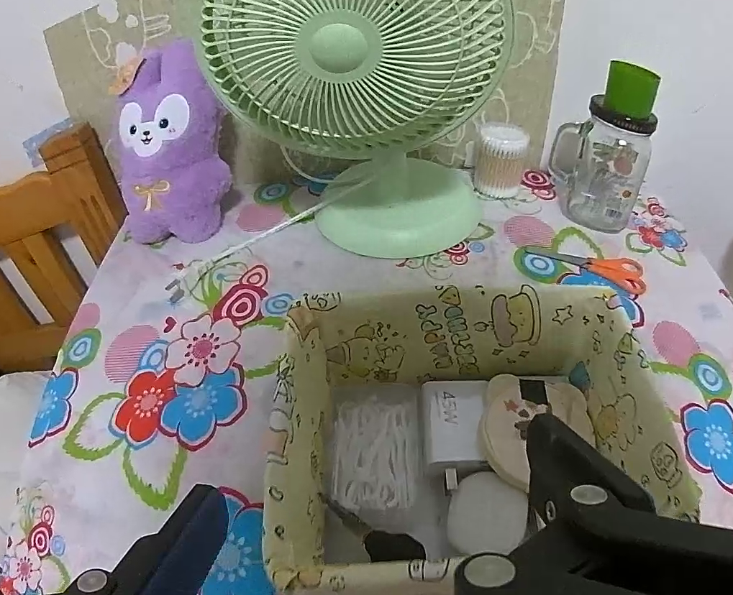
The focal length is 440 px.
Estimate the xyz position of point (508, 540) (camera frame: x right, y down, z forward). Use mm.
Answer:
(77, 131, 207)

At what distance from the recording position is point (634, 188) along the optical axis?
388mm

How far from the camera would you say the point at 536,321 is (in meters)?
0.25

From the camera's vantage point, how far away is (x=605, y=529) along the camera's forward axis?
5.8cm

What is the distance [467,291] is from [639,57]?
0.45 meters

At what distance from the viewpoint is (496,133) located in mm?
451

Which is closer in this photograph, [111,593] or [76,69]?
[111,593]

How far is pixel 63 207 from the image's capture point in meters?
0.48

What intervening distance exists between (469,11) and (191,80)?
0.968ft

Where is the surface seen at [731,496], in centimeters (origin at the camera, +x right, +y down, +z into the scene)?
(27.2, 13.7, 21.9)

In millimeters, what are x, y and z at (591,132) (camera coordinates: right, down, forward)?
(219, -174, 381)

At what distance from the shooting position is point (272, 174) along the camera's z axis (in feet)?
1.76

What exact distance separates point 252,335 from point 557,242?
0.31m

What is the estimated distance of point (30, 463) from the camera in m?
0.28

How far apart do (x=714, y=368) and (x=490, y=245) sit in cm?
24.7

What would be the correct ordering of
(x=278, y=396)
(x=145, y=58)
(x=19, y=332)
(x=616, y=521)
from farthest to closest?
1. (x=19, y=332)
2. (x=145, y=58)
3. (x=278, y=396)
4. (x=616, y=521)

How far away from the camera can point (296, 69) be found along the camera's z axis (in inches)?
10.09

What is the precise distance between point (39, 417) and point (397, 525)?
33.5 centimetres

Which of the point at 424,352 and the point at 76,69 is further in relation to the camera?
the point at 76,69

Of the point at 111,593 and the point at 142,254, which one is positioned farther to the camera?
the point at 142,254

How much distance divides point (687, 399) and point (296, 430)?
0.30 meters

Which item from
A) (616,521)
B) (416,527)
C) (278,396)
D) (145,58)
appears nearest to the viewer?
(616,521)

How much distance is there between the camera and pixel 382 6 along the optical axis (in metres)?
0.22
